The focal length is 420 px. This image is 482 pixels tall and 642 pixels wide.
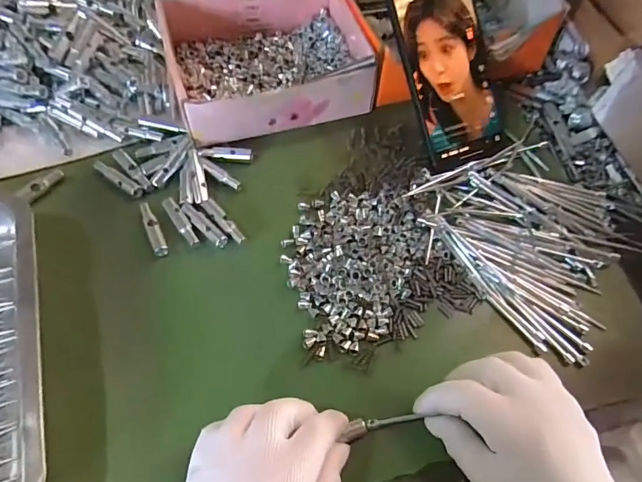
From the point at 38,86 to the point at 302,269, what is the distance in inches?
12.18

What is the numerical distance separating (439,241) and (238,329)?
0.18m

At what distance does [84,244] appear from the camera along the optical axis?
1.203ft

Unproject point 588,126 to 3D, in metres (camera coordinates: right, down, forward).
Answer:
(0.259, -0.109, 0.412)

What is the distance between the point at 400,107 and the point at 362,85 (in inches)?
2.05

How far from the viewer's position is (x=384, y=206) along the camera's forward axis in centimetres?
37.0

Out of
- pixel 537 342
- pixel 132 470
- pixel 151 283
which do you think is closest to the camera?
pixel 132 470

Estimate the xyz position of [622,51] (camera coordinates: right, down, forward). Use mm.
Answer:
(285, -177, 408)

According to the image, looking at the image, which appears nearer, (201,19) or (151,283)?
(151,283)

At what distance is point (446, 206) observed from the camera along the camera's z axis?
14.39 inches

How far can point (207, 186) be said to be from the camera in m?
0.38

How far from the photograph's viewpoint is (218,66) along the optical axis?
436mm

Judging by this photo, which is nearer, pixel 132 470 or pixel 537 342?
pixel 132 470

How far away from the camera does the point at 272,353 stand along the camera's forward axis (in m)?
0.32

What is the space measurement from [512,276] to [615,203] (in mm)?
126

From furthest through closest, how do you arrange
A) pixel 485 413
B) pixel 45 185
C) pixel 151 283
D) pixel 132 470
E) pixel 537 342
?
pixel 45 185, pixel 151 283, pixel 537 342, pixel 132 470, pixel 485 413

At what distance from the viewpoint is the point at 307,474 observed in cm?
22.5

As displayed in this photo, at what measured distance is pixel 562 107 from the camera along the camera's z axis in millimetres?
424

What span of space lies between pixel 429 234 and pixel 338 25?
0.801ft

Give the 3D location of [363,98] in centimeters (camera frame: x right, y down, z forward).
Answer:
(4.1, -13.3, 41.4)

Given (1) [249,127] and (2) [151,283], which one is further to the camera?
(1) [249,127]

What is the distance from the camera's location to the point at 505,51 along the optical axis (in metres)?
0.40

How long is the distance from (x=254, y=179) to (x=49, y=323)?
201 mm
